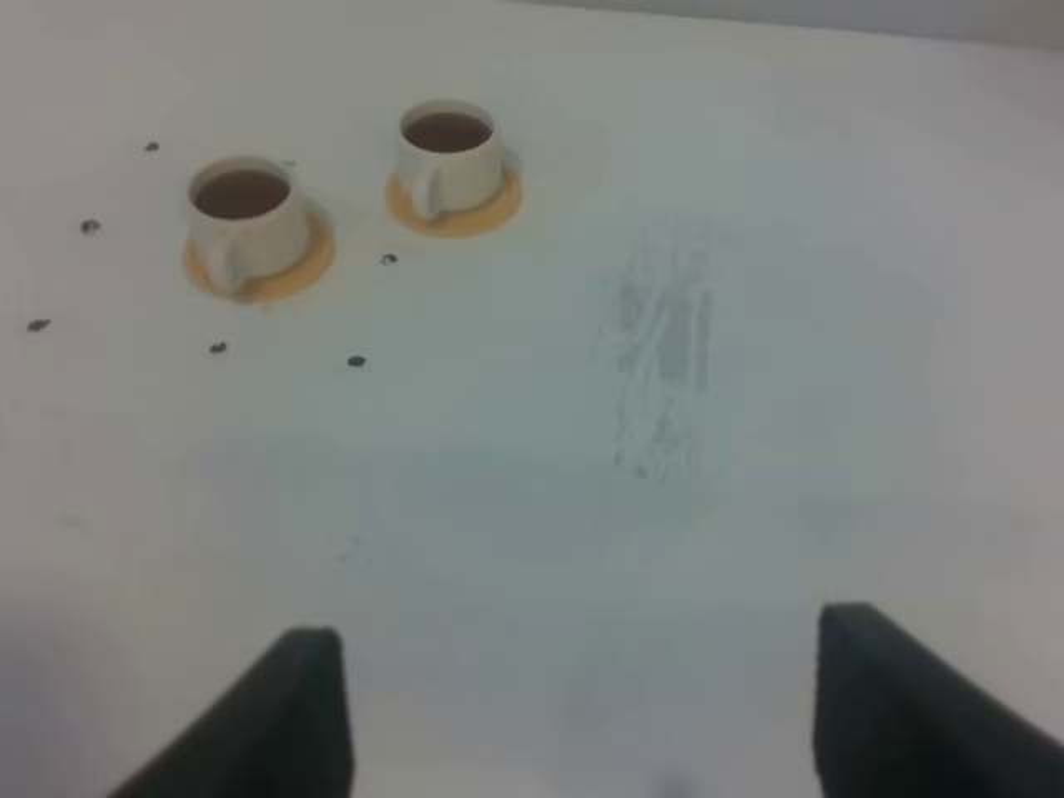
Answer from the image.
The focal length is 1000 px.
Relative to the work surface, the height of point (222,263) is 0.025 m.
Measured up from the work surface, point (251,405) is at 0.000 m.
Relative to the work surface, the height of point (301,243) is 0.016 m.
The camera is 0.345 m above the work surface.
